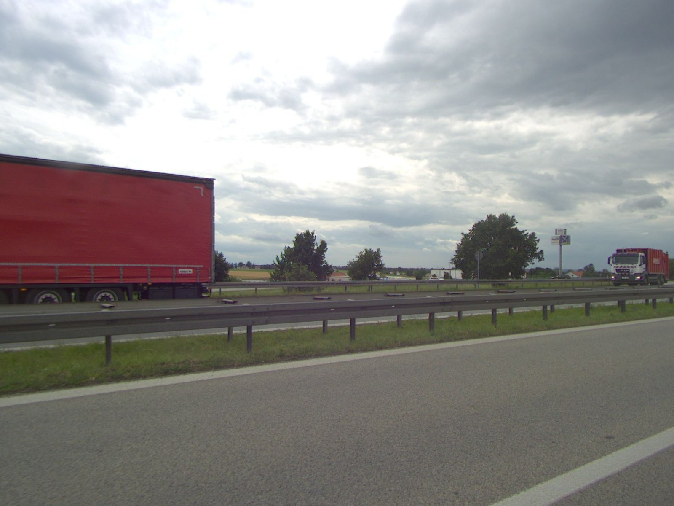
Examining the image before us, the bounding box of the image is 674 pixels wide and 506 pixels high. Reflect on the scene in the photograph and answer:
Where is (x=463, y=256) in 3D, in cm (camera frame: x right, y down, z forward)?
(1789, 45, 6027)

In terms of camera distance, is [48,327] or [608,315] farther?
[608,315]

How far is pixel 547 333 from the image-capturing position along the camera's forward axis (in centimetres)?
815

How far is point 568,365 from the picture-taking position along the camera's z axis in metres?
5.77

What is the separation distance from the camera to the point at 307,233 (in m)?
55.9

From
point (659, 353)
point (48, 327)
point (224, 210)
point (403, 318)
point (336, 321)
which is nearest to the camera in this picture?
point (48, 327)

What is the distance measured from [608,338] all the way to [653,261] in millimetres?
43810

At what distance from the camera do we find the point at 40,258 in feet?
33.0

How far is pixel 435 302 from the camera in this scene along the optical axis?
8.26 metres

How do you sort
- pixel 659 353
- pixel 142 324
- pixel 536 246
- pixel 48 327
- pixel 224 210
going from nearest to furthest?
pixel 48 327 → pixel 142 324 → pixel 659 353 → pixel 224 210 → pixel 536 246

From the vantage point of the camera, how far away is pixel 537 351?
21.3 ft

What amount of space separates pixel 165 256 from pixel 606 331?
10.9 m

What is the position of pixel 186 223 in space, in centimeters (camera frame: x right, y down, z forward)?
(-449, -85, 1210)

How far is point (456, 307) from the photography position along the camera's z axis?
10.6 metres

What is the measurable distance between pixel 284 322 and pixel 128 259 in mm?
5477

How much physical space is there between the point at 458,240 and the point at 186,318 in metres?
58.4

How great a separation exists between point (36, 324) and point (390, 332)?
5.31 meters

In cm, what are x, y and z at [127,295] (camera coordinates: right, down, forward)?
(-353, 69, 680)

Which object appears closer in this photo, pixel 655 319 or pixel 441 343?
pixel 441 343

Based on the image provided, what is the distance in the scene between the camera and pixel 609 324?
9.55 meters

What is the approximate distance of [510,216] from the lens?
60.5 meters

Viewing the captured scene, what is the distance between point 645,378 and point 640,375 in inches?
3.4

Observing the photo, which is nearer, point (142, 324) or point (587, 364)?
point (142, 324)
